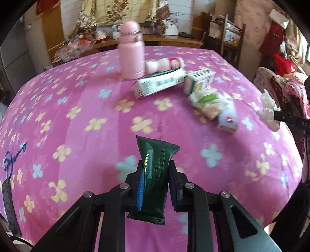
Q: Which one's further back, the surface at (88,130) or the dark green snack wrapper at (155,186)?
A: The surface at (88,130) is further.
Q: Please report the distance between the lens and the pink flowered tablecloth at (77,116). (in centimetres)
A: 22 centimetres or so.
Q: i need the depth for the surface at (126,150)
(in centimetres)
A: 18 centimetres.
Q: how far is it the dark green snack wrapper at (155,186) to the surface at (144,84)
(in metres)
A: Roughly 0.18 metres.
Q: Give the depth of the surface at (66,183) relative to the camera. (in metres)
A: It's 0.14 metres away.
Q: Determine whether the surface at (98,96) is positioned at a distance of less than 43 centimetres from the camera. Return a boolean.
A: True
